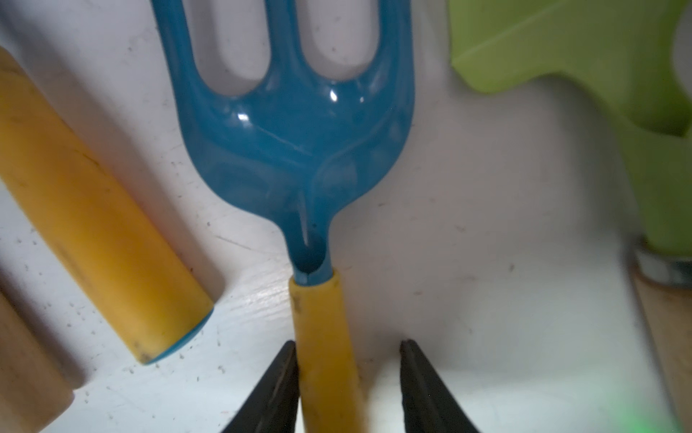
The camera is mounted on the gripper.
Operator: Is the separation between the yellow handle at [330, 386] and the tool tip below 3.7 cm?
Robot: yes
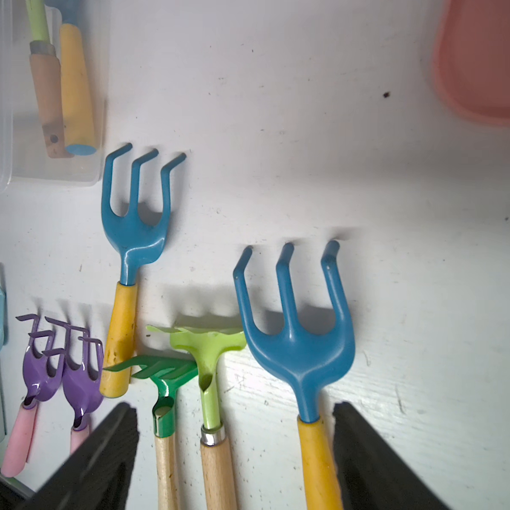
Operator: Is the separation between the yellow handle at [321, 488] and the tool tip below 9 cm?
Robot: no
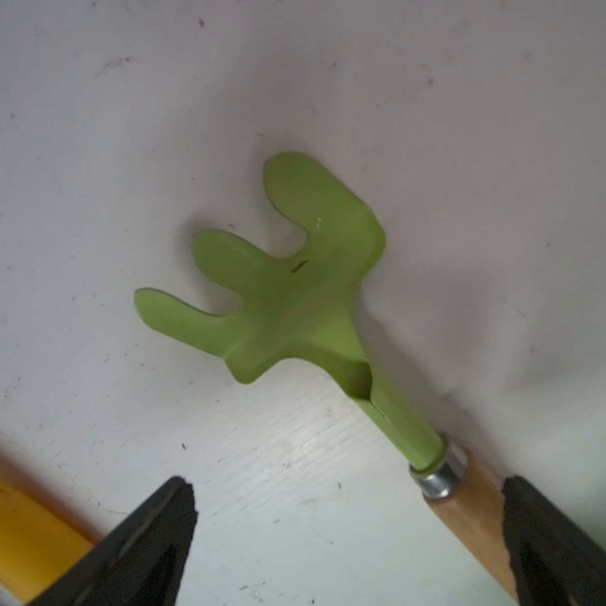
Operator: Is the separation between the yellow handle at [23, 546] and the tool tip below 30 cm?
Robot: yes
